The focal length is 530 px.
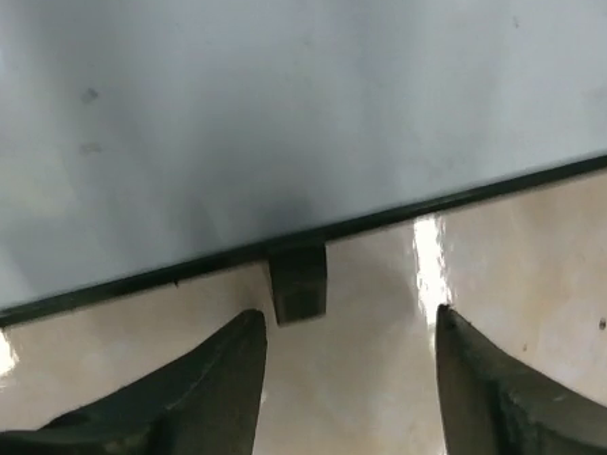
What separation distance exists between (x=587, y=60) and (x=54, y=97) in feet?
0.330

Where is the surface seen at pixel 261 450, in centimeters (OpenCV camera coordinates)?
(-1.3, 6.8, 16.0)

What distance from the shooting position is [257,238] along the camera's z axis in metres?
0.118

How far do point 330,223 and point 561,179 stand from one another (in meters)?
0.061

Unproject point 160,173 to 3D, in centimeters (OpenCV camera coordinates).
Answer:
(-2.6, -1.0, 10.2)

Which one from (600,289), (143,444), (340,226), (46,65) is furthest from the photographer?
(600,289)

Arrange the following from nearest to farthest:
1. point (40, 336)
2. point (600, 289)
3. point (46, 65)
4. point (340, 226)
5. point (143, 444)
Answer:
point (143, 444) → point (46, 65) → point (340, 226) → point (40, 336) → point (600, 289)

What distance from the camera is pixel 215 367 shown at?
99 mm

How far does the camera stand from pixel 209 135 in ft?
0.323

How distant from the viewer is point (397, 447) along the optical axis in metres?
0.166

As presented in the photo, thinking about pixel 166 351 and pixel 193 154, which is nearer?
pixel 193 154

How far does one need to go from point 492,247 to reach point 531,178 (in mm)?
38

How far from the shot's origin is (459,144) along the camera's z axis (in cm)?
11.4

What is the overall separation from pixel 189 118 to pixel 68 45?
0.021 m

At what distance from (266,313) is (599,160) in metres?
0.097

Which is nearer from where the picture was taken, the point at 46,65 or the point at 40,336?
the point at 46,65

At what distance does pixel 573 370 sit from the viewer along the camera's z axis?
171 millimetres

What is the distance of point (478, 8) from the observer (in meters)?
0.094

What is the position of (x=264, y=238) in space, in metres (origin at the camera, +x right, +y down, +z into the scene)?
(-0.009, 0.003, 0.119)

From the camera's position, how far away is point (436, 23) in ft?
0.307

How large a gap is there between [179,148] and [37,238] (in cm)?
3.3

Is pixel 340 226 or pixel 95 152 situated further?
pixel 340 226

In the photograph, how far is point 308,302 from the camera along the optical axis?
0.428 feet
